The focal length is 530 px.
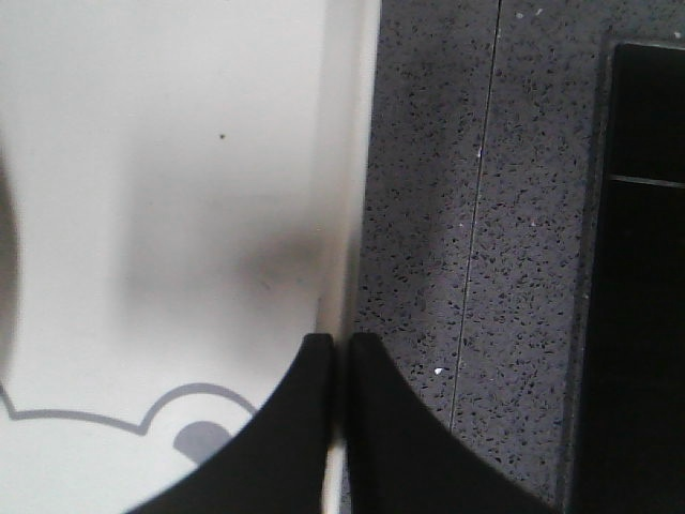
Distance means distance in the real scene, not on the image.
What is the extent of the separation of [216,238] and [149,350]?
34 millimetres

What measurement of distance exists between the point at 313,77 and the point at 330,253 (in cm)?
4.6

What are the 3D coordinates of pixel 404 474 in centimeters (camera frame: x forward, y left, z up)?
(6.7, -0.8, -2.9)

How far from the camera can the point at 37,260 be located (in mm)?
139

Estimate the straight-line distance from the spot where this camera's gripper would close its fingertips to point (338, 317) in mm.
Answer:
20

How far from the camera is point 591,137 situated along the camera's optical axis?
28.0 cm

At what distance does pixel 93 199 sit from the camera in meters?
0.138

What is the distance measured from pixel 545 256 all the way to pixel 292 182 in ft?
0.599

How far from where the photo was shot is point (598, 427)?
0.263 metres

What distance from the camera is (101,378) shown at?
140 millimetres

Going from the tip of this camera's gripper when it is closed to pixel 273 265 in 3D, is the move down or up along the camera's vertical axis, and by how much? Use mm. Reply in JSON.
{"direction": "up", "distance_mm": 23}

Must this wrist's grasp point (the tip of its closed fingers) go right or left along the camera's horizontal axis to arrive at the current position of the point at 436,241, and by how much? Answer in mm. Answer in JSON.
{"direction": "right", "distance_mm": 49}

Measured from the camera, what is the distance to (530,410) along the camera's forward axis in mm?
268

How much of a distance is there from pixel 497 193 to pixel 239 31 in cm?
18.1

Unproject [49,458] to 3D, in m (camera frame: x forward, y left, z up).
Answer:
(0.142, 0.078, -0.059)

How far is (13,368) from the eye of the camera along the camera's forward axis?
5.55 inches

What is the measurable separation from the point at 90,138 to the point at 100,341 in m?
0.053

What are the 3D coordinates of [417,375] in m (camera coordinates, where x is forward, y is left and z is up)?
(0.272, -0.038, -0.070)

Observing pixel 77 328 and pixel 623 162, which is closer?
pixel 77 328

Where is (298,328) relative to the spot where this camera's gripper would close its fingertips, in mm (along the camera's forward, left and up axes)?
(17, 12, 7)

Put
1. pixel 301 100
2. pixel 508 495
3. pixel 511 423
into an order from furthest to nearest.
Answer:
pixel 511 423, pixel 301 100, pixel 508 495

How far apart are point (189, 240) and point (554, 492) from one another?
0.750 ft

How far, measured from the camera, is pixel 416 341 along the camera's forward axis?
27.3 cm

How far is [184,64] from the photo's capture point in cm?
13.7

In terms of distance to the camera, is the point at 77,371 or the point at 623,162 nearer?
the point at 77,371

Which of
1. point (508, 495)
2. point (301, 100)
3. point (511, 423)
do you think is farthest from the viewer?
point (511, 423)
